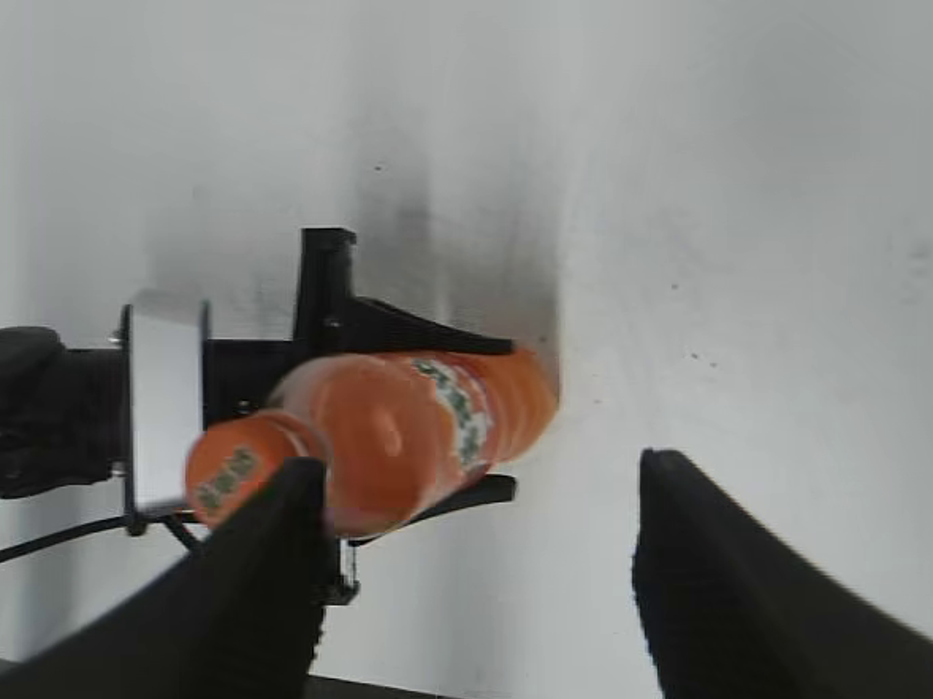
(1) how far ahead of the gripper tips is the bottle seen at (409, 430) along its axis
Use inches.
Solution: Roughly 4 inches.
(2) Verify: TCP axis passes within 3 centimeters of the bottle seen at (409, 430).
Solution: No.
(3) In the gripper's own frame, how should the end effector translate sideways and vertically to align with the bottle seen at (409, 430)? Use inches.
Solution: Left: 1 inch, then down: 2 inches.
